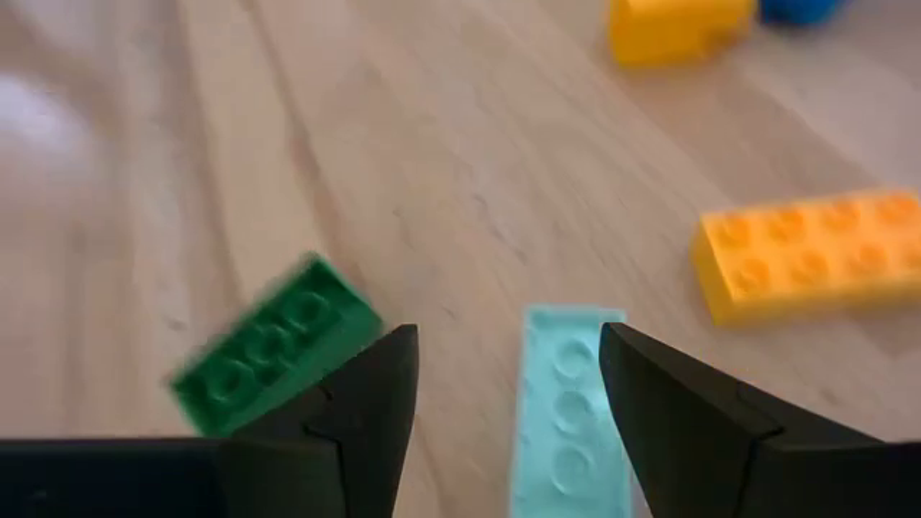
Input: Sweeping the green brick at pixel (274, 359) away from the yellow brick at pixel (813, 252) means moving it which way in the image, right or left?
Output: Left
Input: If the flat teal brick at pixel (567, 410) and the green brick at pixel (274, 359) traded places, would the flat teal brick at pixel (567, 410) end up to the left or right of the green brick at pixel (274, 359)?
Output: Left
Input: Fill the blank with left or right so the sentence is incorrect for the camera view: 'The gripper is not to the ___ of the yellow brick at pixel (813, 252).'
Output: Left
